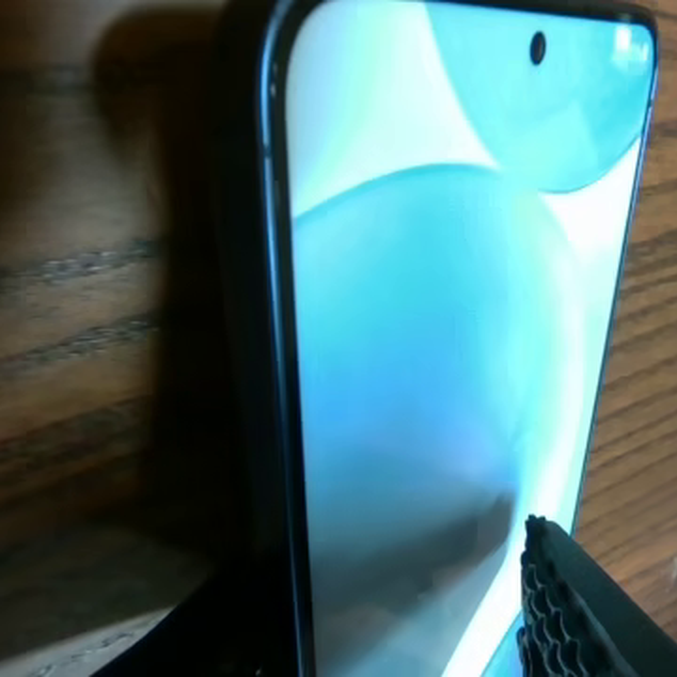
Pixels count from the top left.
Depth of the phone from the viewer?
roughly 2.6 inches

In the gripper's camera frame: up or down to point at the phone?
up

